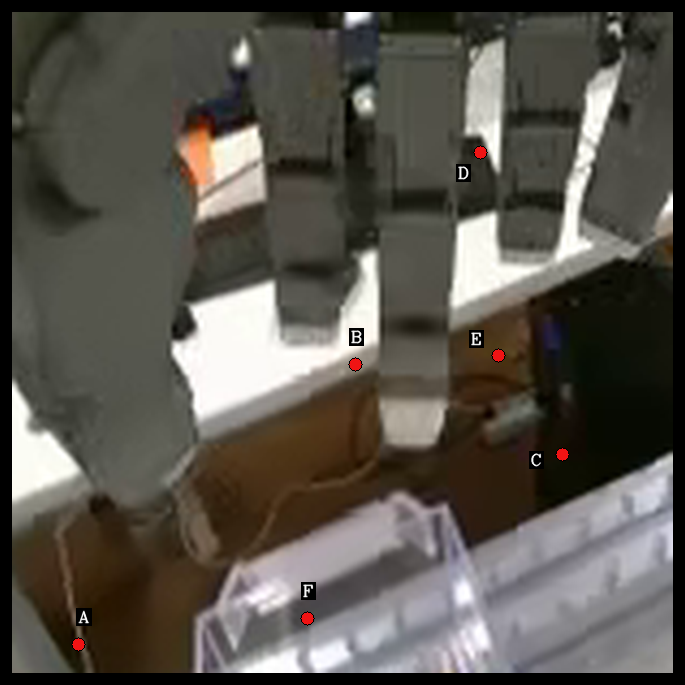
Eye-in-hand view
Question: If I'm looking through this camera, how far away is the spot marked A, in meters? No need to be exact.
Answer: The spot marked A sits about 1.4 m away.

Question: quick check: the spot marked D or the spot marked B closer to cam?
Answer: It's the spot marked B.

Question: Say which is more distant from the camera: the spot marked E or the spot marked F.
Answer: The spot marked E is further.

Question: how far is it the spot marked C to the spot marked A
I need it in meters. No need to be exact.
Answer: Approximately 1.1 m.

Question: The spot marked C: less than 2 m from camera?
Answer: Yes

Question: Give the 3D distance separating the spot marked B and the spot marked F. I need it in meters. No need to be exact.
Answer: Around 0.3 m, point to point.

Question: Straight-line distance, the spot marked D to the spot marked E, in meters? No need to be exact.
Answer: They're about 1.0 m apart.

